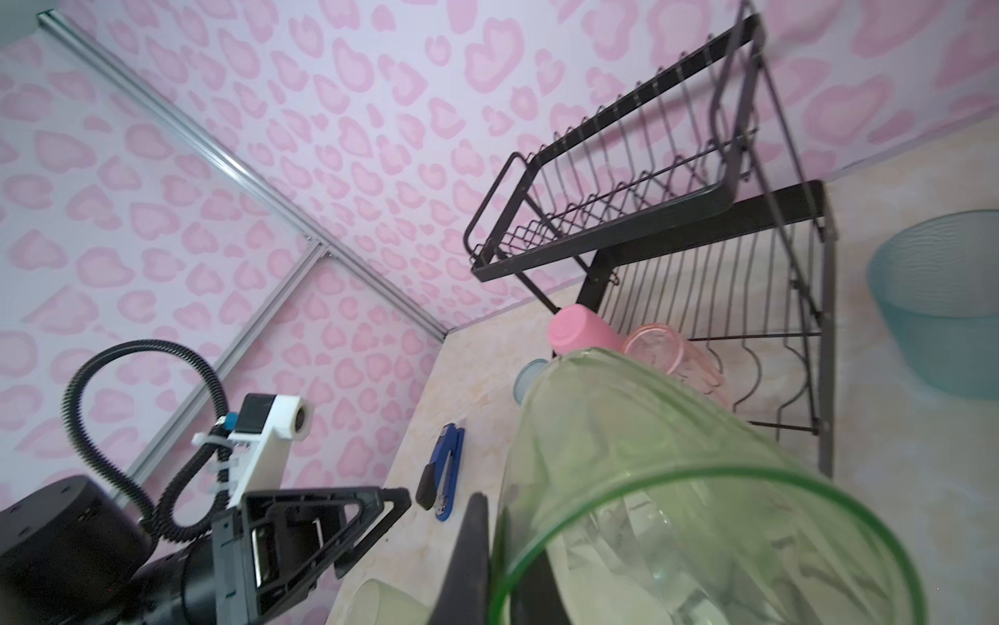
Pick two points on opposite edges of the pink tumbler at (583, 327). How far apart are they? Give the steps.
Physical size ≈ 7.5 cm
Opposite edges: (547, 330), (610, 326)
Size in pixels = sqrt((610 - 547)^2 + (330 - 326)^2) = 63 px
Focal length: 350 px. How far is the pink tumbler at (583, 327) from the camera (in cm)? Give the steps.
Distance = focal length * physical size / size in pixels = 350 * 7.5 / 63 = 41.7 cm
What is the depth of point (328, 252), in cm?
87.0
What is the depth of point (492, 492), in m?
0.534
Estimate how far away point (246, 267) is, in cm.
76.4
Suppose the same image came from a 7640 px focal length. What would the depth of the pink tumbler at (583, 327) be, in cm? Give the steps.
Distance = focal length * physical size / size in pixels = 7640 * 7.5 / 63 = 909.5 cm
